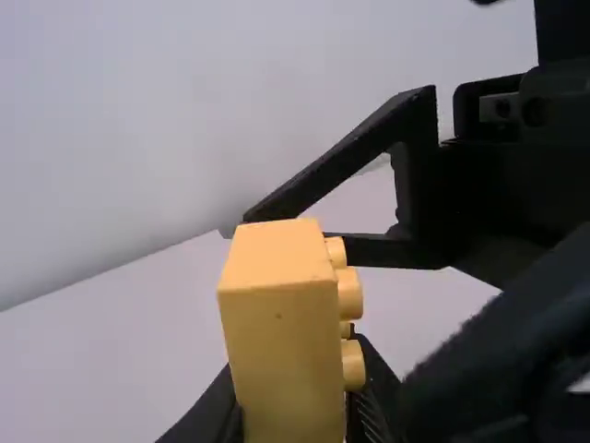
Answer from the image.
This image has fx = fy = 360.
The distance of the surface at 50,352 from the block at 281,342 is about 392 mm.
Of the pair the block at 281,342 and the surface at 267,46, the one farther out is the surface at 267,46.
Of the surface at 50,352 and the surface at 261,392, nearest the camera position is the surface at 261,392.
